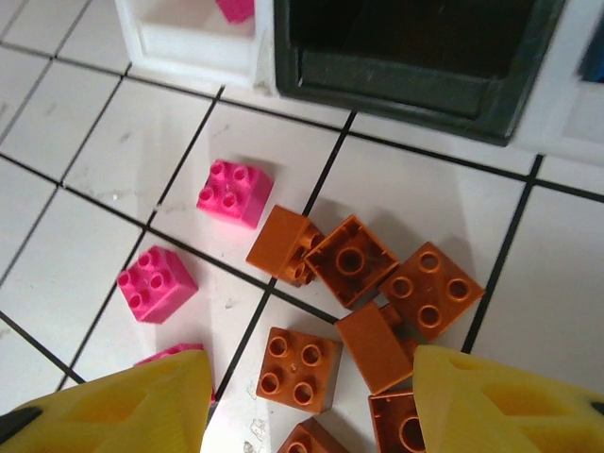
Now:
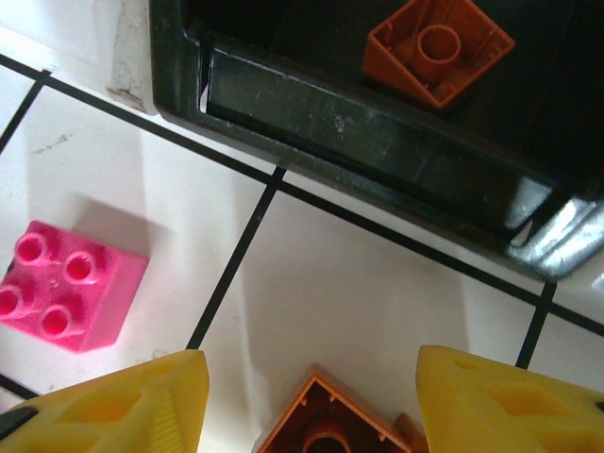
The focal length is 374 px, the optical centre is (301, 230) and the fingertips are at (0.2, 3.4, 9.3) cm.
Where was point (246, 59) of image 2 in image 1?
[320, 52]
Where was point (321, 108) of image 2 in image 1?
[358, 69]
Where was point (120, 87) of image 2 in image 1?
[259, 82]
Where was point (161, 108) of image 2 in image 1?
[279, 88]
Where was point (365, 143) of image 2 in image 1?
[383, 83]
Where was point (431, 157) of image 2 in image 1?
[418, 82]
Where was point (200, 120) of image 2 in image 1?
[298, 91]
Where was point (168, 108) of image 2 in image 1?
[282, 88]
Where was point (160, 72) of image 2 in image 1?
[278, 69]
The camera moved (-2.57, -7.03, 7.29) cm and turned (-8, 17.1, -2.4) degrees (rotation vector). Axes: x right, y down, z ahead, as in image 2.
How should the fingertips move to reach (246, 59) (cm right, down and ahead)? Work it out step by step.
Match in image 1: (320, 52)
Lens distortion: small
Without the rotation = (320, 52) rotated by (8, -17.1, 2.4) degrees = (213, -25)
Parallax in y = -25 - 59 = -84 px
Pixels from centre = -25 - 230 = -255 px
Depth = (focal length * move down - pixels from centre * move ahead) / parallax = (374 * (-7.03) - (-255) * 7.29) / (-84) = (-2629.22 - (-1858.95)) / (-84) = -770.27 / (-84) = 9.2 cm
Right of the camera = (x - centre x) * depth / focal length = (246 - 301) * 9.2 / 374 = -1.4 cm
Down from the camera = (y - centre y) * depth / focal length = (59 - 230) * 9.2 / 374 = -4.2 cm
From the fingertips = (right, down, depth) - fingertips = (-1.4, -4.2, 9.2) - (0.2, 3.4, 9.3) = (-1.6, -7.6, -0.1) cm
Would closing now pinch that exact spot? no
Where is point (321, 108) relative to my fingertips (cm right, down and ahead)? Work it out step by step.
Match in image 1: (358, 69)
Lens distortion: small
Without the rotation = (358, 69) rotated by (8, -17.1, 2.4) degrees = (254, 4)
Parallax in y = 4 - 108 = -104 px
Pixels from centre = 4 - 230 = -226 px
Depth = (focal length * move down - pixels from centre * move ahead) / parallax = (374 * (-7.03) - (-226) * 7.29) / (-104) = (-2629.22 - (-1647.54)) / (-104) = -981.68 / (-104) = 9.4 cm
Right of the camera = (x - centre x) * depth / focal length = (321 - 301) * 9.4 / 374 = 0.5 cm
Down from the camera = (y - centre y) * depth / focal length = (108 - 230) * 9.4 / 374 = -3.1 cm
From the fingertips = (right, down, depth) - fingertips = (0.5, -3.1, 9.4) - (0.2, 3.4, 9.3) = (0.3, -6.5, 0.1) cm
Would closing now pinch that exact spot? no
